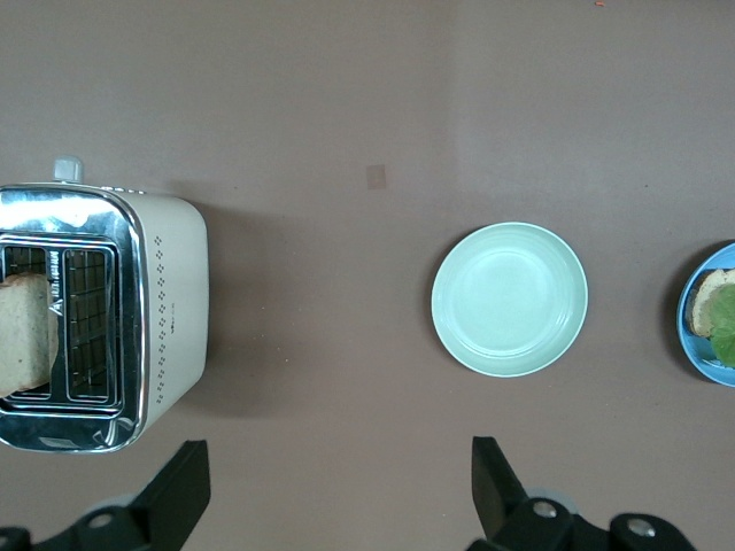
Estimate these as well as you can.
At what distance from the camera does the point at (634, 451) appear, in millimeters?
615 mm.
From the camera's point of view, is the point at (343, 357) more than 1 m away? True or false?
False.
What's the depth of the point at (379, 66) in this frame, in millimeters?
544 mm.
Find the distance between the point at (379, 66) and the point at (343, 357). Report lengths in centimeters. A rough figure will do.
37 cm.
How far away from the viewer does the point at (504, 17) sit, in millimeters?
539 mm.
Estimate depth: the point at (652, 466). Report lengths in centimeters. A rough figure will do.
62 cm.
